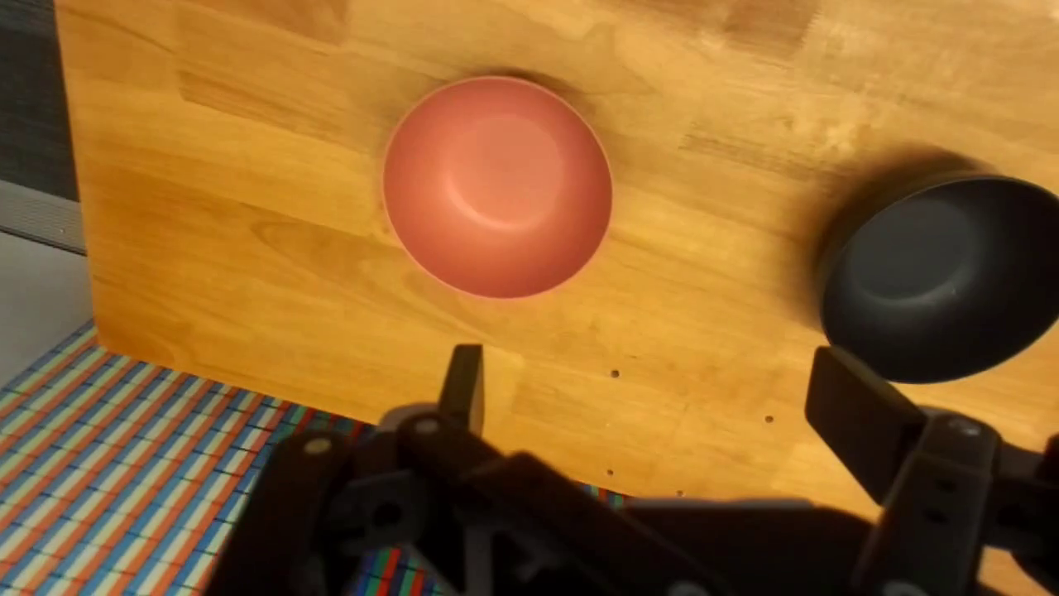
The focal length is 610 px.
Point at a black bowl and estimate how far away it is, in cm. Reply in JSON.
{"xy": [944, 277], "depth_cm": 50.5}
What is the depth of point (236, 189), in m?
0.531
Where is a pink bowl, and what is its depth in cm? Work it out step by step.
Position in the image: (499, 187)
Edges: (415, 106), (579, 270)
Size in pixels = √((579 - 415)² + (270 - 106)²) = 232 px
Real size ≈ 17.6 cm
Depth = focal length · real size / size in pixels = 610 · 17.6 / 232 = 46.3 cm
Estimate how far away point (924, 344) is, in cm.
50.9
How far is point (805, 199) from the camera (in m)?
0.482
